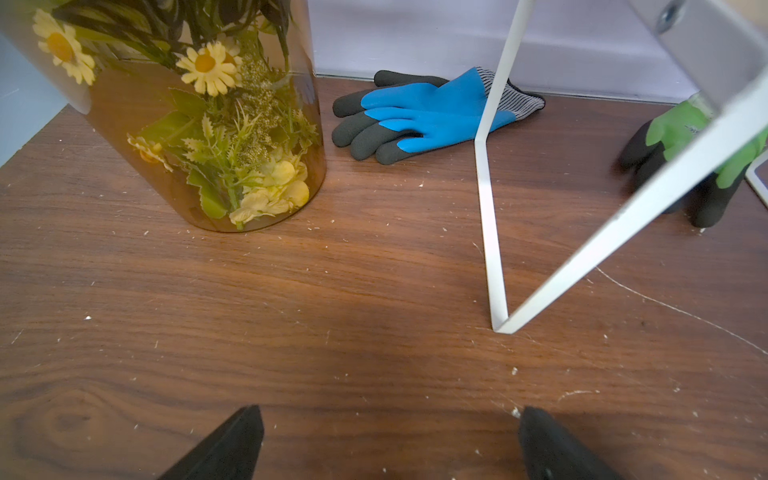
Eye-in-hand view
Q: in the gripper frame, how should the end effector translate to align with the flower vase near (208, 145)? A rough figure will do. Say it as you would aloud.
left: eleven centimetres and up: seven centimetres
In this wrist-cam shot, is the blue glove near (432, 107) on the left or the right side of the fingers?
right
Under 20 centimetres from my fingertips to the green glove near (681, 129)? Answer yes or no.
no
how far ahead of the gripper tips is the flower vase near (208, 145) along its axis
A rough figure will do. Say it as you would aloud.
eleven centimetres
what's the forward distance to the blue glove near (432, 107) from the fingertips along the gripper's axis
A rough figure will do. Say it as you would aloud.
twenty-six centimetres
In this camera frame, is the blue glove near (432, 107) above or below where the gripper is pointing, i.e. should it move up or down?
up
